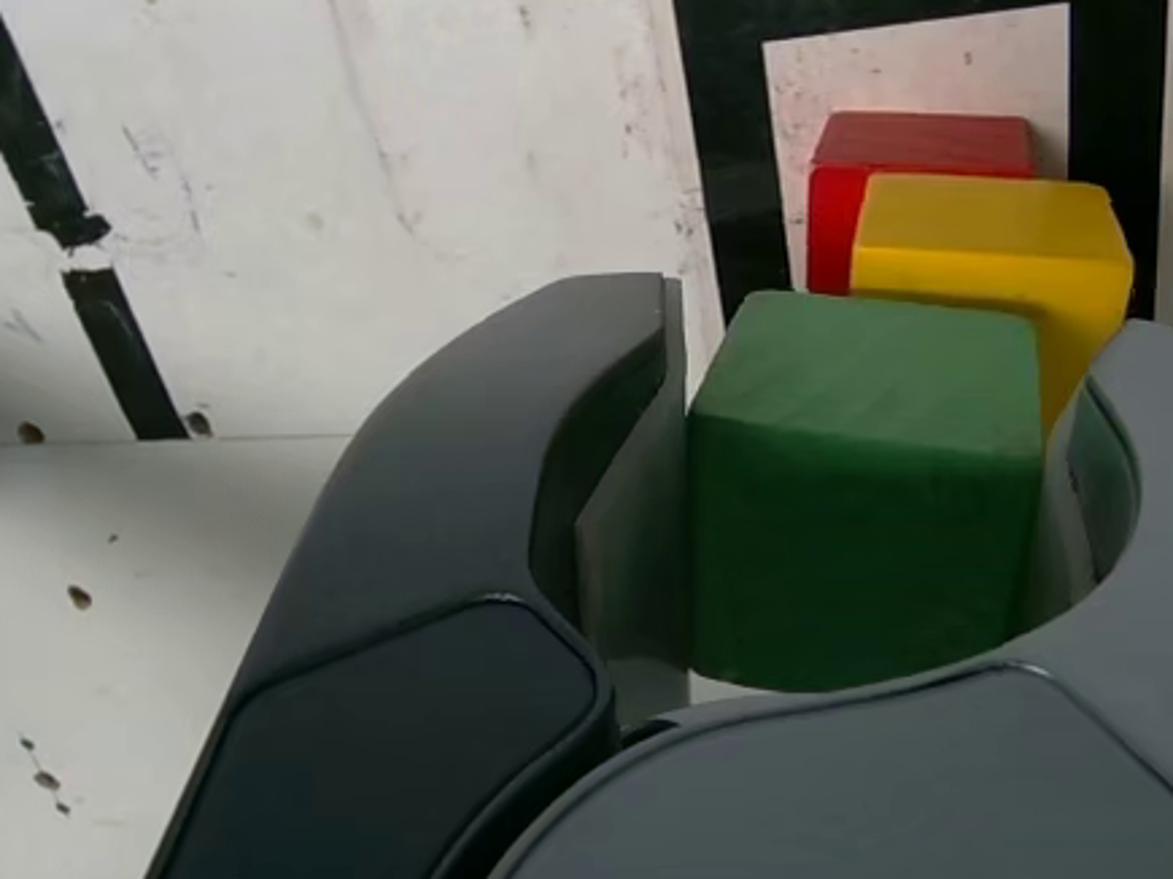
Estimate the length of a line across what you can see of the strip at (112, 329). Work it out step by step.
Physical span ≈ 5.3 cm
Opposite edges: (86, 270), (160, 437)
Span in the image = √((160 - 86)² + (437 - 270)²) = 183 px
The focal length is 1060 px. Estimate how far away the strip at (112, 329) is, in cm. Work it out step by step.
Distance from the camera = focal length · physical span / span in the image = 1060 · 5.3 / 183 = 30.7 cm
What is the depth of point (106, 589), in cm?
35.9
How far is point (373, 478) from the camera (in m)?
0.089
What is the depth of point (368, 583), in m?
0.079
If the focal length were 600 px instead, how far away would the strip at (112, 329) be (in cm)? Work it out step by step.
Distance from the camera = focal length · physical span / span in the image = 600 · 5.3 / 183 = 17.4 cm
